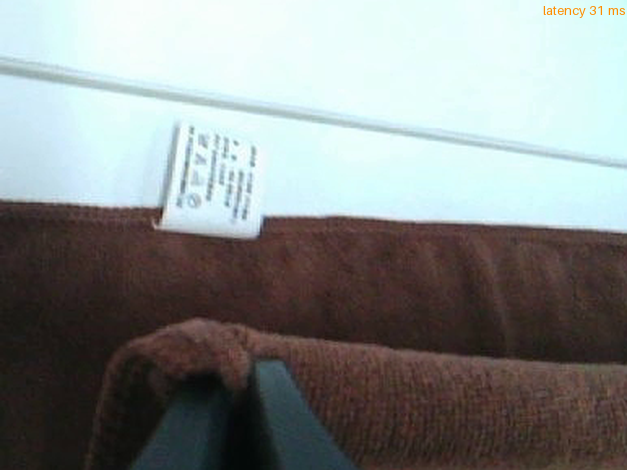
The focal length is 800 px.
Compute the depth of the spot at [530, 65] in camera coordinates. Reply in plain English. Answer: Around 0.31 m.
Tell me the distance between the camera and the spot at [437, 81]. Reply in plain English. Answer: 0.28 m, roughly.
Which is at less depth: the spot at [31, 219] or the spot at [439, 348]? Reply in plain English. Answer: Pretty sure it's the spot at [31, 219].
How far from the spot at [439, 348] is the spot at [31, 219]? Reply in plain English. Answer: roughly 0.13 m
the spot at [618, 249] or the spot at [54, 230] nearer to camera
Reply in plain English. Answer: Closer: the spot at [54, 230]
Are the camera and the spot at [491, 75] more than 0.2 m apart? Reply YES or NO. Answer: YES
